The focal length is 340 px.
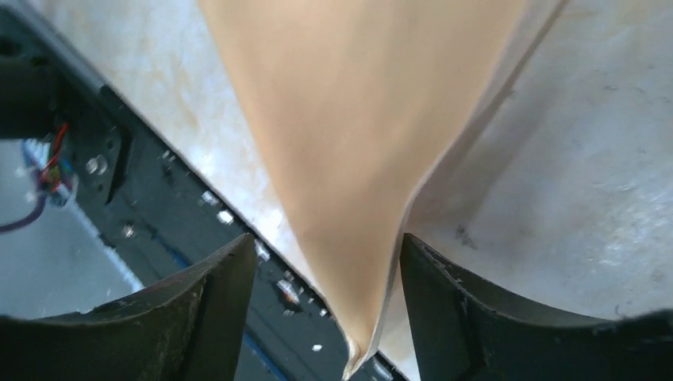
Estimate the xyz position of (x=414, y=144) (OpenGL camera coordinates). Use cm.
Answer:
(3.3, 2.1, -14.8)

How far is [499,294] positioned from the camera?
0.277ft

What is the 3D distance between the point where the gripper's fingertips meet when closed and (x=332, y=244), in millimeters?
31

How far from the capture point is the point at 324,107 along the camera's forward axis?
166mm

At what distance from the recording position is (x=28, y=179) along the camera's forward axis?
33.7 cm

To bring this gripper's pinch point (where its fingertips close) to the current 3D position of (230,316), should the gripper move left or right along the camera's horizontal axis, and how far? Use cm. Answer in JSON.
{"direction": "left", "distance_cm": 3.0}

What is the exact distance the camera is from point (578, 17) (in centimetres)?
11.2

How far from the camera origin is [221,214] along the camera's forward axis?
21.6 centimetres

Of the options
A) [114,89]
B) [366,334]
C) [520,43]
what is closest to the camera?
[520,43]

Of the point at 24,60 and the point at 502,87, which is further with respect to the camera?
the point at 24,60

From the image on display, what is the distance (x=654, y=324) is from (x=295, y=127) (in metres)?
0.16

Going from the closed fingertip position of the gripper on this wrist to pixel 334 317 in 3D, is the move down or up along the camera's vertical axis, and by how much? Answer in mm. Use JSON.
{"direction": "down", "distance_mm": 48}

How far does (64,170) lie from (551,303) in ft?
1.18

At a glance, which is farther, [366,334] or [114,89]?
[114,89]

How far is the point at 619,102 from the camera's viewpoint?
11.1 centimetres

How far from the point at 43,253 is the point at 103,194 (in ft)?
0.56

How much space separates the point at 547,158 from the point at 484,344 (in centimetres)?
8.6

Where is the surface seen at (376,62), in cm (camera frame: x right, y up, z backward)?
(1.7, 5.7, -14.9)

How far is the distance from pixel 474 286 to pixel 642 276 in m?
0.07

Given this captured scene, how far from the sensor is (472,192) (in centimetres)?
14.0

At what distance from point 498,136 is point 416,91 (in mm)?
37

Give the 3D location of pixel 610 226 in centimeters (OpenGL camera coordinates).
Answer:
(9.6, -1.2, -11.9)

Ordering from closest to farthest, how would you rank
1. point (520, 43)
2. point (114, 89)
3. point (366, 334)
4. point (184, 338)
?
point (184, 338) < point (520, 43) < point (366, 334) < point (114, 89)

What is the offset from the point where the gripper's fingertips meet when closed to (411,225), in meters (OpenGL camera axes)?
(0.038, 0.005, -0.007)

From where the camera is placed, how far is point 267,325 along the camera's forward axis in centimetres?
21.3

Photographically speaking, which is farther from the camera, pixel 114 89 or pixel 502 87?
pixel 114 89

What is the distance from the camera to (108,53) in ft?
0.80
